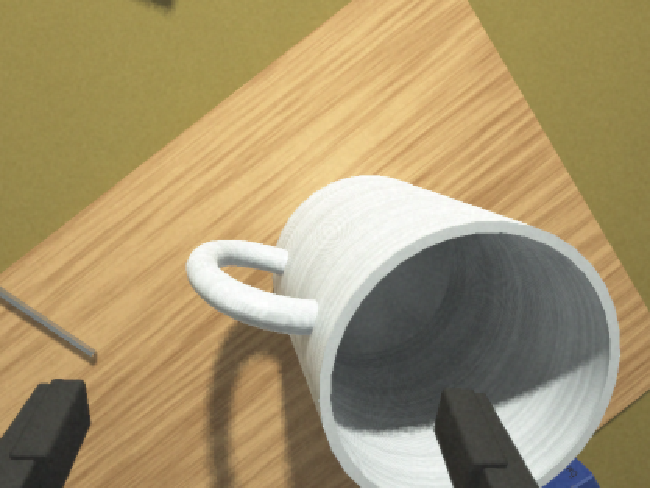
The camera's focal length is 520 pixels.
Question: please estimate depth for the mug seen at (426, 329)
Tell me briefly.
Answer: Roughly 243 mm from the viewpoint.

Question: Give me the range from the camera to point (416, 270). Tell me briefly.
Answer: 239 mm from the camera.

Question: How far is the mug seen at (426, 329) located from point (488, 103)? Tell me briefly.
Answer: Around 105 mm.

